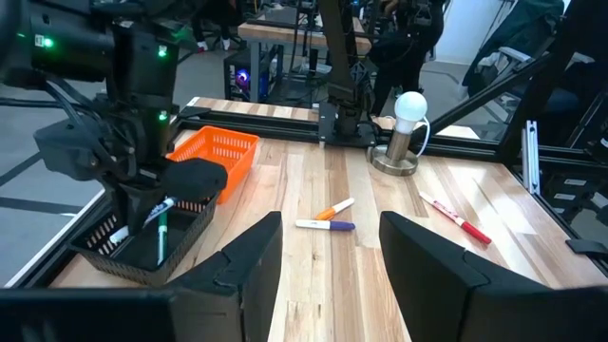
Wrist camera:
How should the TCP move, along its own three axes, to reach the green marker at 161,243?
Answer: left: 19.7 cm, down: 16.5 cm, forward: 24.4 cm
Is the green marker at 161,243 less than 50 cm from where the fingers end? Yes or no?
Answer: yes
